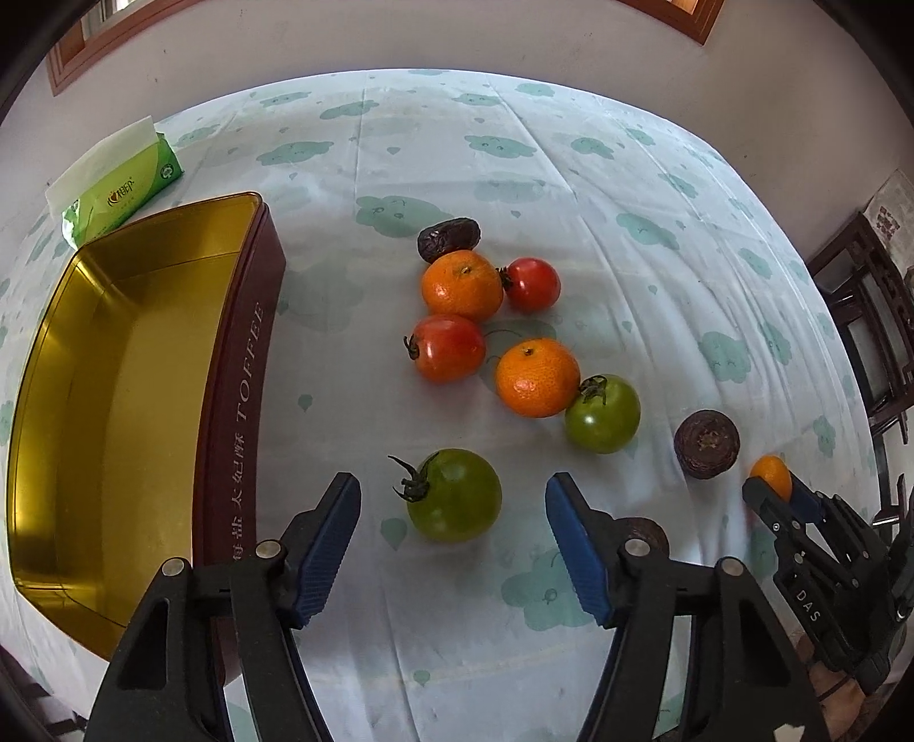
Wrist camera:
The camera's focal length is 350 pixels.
<question>Could you check which is nearer to the camera, the green tomato at (452,495) or the gold tin tray at (169,395)? Answer in a sentence.</question>
<answer>The closer one is the green tomato.</answer>
<question>Can you estimate how wide the green tomato at (452,495) actually is (millimetres)? Tell me briefly.</question>
<answer>About 35 millimetres.</answer>
<question>Could you work out the distance between the green tomato at (452,495) and the gold tin tray at (169,395) (millimetres)? Answer in a sentence.</question>
<answer>It comes to 163 millimetres.</answer>
